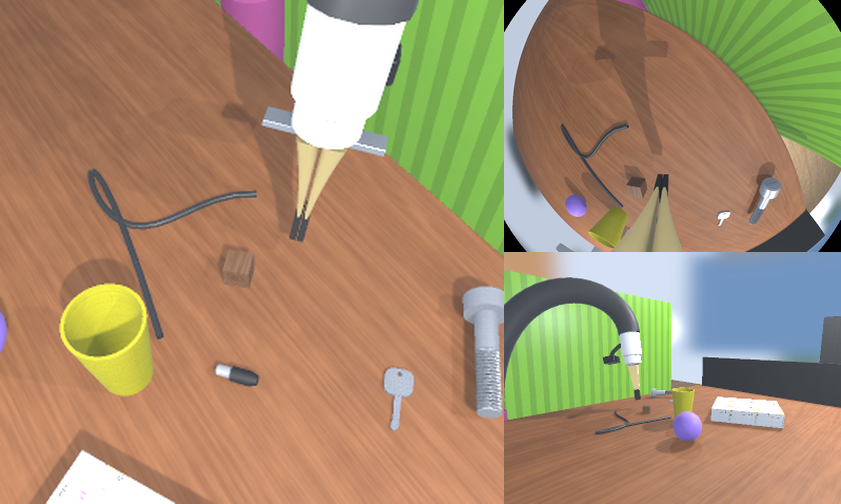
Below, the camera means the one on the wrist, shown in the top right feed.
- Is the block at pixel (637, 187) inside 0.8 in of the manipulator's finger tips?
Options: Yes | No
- No
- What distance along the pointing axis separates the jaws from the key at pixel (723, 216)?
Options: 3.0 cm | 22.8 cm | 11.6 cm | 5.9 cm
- 3.0 cm
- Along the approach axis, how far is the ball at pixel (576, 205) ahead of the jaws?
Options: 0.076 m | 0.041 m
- 0.041 m
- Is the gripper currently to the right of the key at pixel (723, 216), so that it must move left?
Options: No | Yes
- No
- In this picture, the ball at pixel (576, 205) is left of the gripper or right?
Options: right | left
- left
